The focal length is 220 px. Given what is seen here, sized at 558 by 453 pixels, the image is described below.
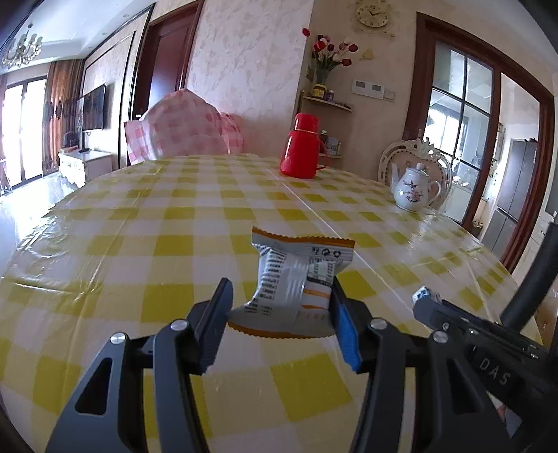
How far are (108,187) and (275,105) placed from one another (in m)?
1.152

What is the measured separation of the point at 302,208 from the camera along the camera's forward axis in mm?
505

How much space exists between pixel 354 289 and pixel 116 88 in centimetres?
333.1

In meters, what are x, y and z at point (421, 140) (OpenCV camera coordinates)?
(1.033, -0.629, 1.253)

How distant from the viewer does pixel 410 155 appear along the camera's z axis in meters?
1.269

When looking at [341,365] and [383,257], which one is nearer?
[341,365]

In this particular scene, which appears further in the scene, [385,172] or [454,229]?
[385,172]

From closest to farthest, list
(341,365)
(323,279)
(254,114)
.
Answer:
(323,279) < (341,365) < (254,114)

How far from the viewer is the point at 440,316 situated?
0.112 m

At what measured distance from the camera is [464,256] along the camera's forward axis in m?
0.414

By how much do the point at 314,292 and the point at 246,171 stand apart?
26.96 inches

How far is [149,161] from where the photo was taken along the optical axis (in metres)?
0.712

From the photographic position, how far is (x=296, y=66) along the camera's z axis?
1105 mm

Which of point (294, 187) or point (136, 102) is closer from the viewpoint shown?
point (294, 187)

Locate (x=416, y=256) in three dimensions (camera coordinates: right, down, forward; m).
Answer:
(0.278, 0.060, 0.379)

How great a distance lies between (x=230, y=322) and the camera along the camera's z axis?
10.3cm

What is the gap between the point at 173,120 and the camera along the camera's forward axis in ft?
3.481

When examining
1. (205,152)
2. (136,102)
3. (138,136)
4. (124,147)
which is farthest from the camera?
(124,147)

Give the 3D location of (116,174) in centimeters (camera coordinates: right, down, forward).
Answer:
(-51.6, -16.7, 54.0)

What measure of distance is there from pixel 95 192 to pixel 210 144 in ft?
2.977

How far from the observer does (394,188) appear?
0.694 meters

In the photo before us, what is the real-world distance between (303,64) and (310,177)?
907 millimetres

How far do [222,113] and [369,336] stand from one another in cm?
163.6
